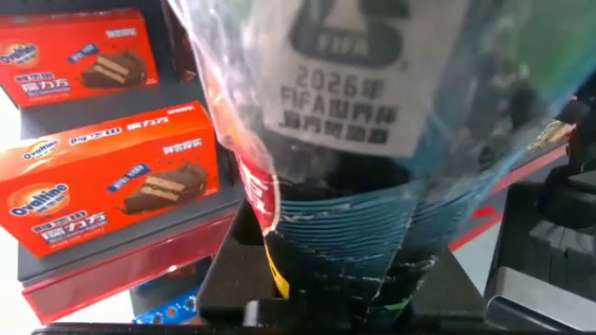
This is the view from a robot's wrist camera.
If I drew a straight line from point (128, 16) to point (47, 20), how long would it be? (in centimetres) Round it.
6 centimetres
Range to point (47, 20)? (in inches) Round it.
10 inches
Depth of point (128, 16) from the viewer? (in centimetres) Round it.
28 centimetres
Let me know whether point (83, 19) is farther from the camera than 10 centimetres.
yes
